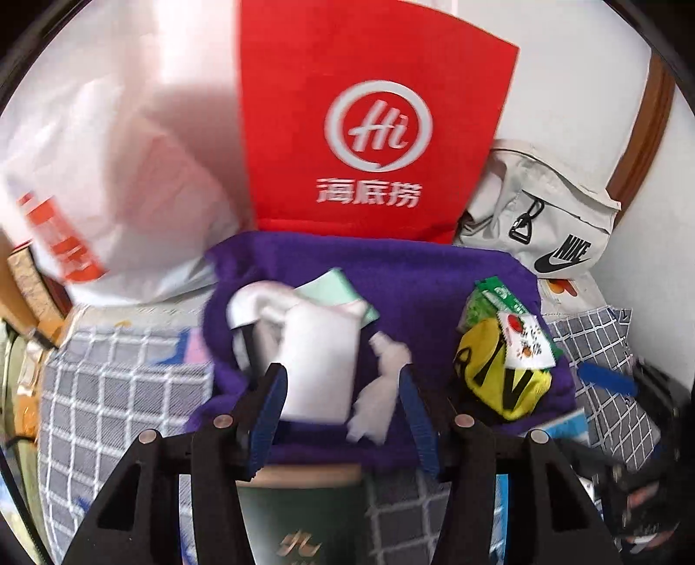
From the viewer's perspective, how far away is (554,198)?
0.771 feet

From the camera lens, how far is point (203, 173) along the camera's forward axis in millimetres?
200

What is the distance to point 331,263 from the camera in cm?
27.5

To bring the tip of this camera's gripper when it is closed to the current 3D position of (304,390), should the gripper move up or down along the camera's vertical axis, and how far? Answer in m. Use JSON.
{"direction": "down", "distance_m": 0.024}

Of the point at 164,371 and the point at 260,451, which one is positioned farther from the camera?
the point at 164,371

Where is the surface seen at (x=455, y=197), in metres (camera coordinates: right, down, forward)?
(0.116, -0.108, 0.243)

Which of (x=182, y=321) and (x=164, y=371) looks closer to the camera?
(x=164, y=371)

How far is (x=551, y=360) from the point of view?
0.650 feet

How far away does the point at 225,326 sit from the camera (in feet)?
0.638

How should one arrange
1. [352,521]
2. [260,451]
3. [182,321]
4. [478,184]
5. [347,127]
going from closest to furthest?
[260,451] → [352,521] → [347,127] → [182,321] → [478,184]

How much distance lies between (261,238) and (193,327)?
113 mm

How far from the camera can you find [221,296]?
0.199 meters

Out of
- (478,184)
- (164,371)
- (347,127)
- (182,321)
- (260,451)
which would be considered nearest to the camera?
(260,451)

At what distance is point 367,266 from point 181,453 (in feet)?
0.815

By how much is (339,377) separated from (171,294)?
0.597ft

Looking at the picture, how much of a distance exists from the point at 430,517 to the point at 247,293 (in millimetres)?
237

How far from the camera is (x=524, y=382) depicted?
0.207 metres

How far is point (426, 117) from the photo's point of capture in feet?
0.560

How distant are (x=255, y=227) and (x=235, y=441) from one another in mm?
241

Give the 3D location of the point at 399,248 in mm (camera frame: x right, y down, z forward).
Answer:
(61, -58, 277)

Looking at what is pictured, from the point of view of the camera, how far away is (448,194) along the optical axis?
239 millimetres

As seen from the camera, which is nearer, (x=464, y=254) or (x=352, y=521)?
(x=352, y=521)

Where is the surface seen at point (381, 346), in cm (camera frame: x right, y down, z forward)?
(3.2, 3.7, 22.1)

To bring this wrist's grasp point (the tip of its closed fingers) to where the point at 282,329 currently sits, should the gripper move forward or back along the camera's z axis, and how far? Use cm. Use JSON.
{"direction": "forward", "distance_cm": 6.8}

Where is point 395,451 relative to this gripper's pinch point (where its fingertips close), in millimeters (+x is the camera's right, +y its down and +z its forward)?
(37, 68, 32)

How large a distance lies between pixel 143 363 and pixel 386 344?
23.1 centimetres

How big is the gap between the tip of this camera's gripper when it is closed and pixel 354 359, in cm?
6.5
